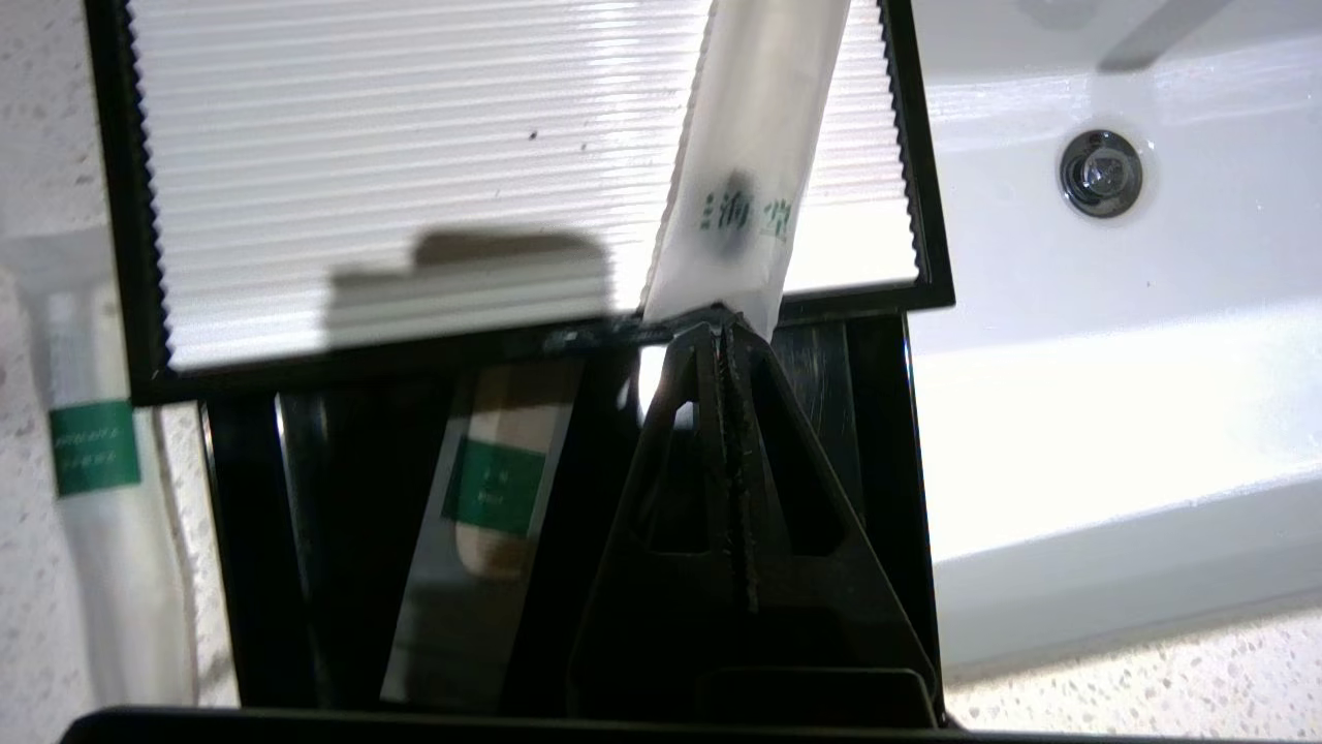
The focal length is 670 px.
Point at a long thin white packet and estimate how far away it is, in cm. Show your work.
Position in the image: (773, 48)
Edge pixels: (687, 146), (809, 174)
Size in pixels = sqrt((809 - 687)**2 + (174 - 146)**2) = 125 px
True size ~ 3.2 cm
Depth = focal length * true size / size in pixels = 670 * 3.2 / 125 = 17.2 cm
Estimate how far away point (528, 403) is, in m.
0.227
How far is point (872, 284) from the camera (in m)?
0.196
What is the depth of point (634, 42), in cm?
19.6
